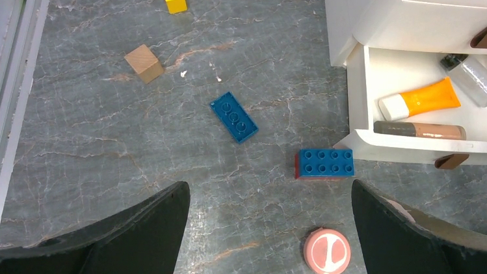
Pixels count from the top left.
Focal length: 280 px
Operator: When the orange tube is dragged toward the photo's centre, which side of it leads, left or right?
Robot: Left.
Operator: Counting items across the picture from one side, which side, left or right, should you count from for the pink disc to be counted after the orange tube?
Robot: Right.
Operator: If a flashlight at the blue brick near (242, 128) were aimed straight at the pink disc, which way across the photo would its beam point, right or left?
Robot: Right.
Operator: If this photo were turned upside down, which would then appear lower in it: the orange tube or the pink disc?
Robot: The orange tube.
